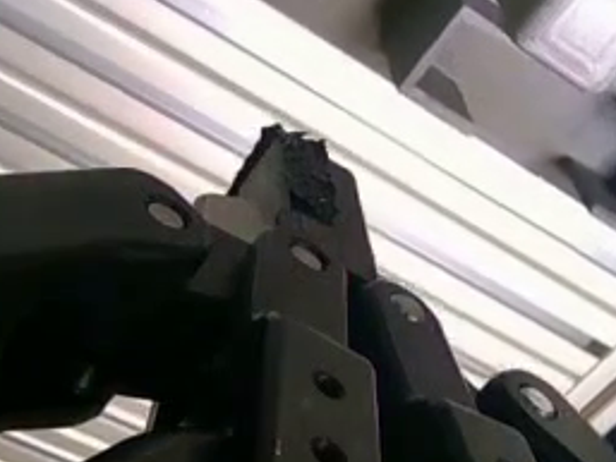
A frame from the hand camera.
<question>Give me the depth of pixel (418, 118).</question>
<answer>38.6 cm or so.</answer>
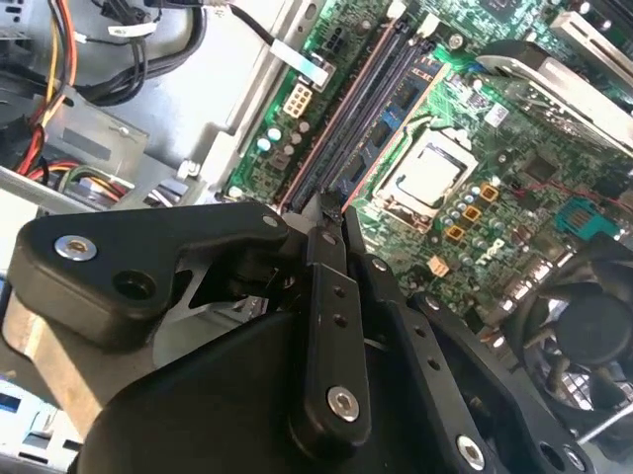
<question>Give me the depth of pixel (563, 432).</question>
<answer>8.3 cm or so.</answer>
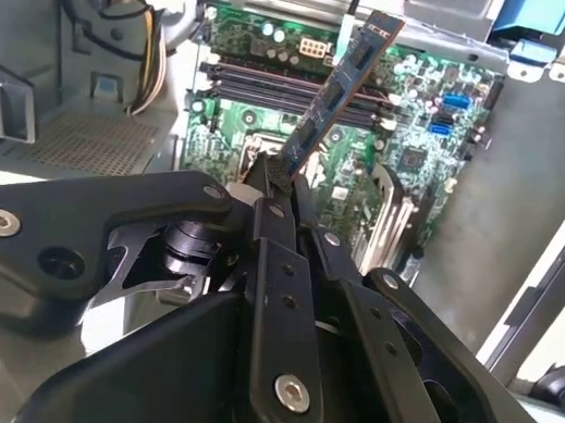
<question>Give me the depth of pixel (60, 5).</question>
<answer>31.4 cm or so.</answer>
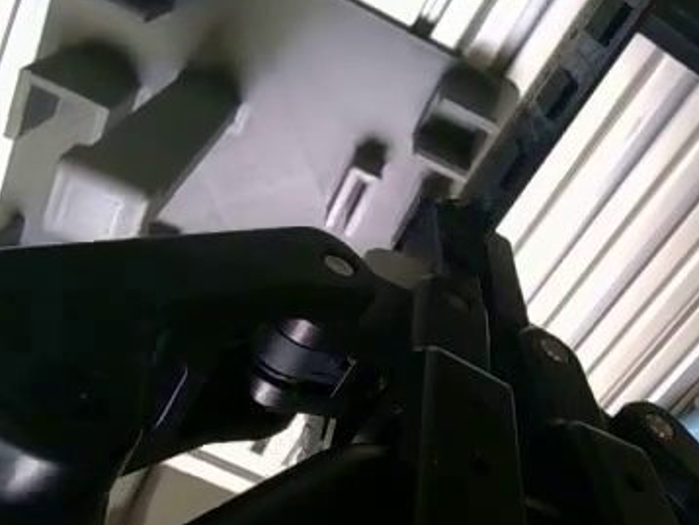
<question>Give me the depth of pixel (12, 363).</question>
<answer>7.3 cm or so.</answer>
